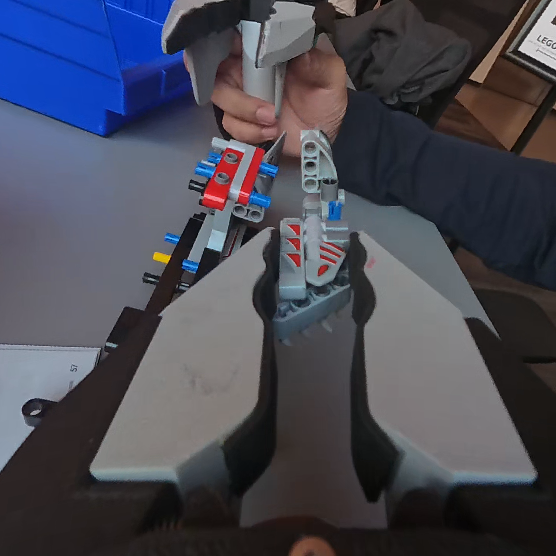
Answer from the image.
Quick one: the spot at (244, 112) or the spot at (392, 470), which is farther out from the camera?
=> The spot at (244, 112).
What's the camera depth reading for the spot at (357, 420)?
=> 0.075m.
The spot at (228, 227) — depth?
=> 0.198m.
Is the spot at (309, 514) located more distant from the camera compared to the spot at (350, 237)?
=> Yes.
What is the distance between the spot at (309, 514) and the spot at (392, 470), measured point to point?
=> 0.116m.
